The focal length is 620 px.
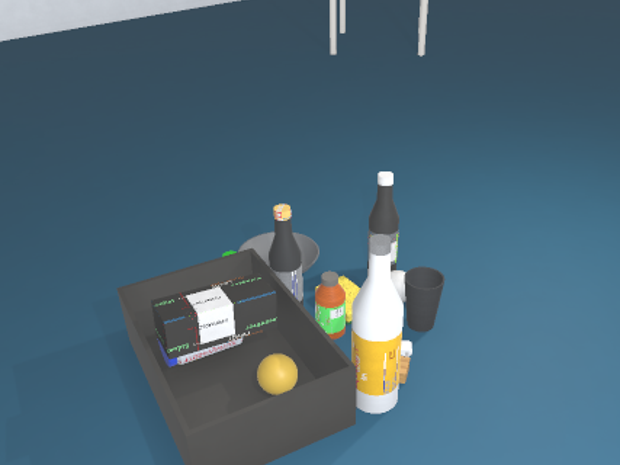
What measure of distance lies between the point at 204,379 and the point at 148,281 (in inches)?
8.00

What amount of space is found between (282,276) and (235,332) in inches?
6.22

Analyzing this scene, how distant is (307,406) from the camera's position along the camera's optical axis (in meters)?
0.880

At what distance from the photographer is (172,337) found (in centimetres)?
95.5

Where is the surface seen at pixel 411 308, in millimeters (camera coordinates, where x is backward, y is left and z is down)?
(-1119, -184, 138)

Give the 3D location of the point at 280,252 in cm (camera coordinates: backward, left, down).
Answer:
(-110.4, 5.2, 3.5)

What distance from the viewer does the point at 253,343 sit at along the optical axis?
112.2 cm

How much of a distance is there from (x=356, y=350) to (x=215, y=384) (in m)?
0.265

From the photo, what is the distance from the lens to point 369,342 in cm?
90.0

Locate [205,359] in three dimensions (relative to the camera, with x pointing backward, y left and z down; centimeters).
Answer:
(-108.9, 18.5, 22.5)

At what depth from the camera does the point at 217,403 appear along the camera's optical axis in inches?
39.29

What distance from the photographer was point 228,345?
1.083 meters

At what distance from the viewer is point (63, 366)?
108.8 centimetres

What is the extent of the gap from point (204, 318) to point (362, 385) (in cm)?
26.9

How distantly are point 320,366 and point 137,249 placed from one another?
0.613 meters

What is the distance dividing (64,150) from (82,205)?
1.323 feet

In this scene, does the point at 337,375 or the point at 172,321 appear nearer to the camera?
the point at 337,375

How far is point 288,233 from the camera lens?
109.6 cm

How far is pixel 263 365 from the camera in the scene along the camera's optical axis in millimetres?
988
